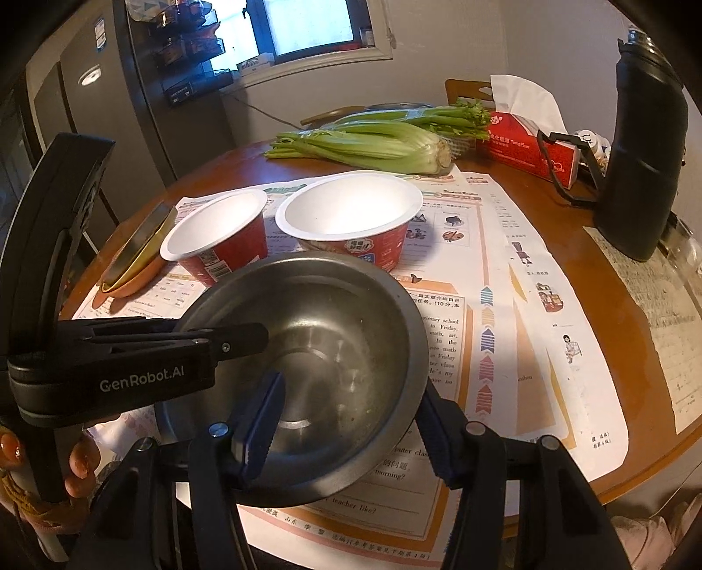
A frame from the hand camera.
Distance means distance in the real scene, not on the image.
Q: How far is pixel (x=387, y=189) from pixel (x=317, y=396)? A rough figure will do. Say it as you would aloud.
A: seventeen centimetres
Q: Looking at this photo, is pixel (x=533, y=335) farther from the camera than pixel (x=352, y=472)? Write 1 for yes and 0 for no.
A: 1
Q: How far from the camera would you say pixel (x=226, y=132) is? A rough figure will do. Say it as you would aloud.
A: one hundred fifteen centimetres
